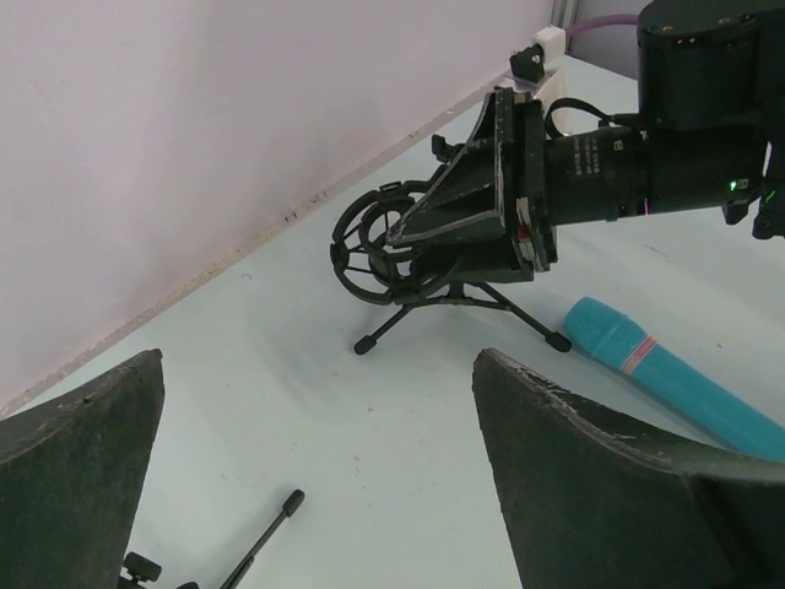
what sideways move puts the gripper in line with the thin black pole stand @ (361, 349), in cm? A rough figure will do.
right 4
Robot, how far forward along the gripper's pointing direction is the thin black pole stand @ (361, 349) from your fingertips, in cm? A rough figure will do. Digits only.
21
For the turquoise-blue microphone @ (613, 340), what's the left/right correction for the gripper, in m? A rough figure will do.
right 0.25
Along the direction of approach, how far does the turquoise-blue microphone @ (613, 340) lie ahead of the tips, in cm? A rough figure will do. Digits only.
18
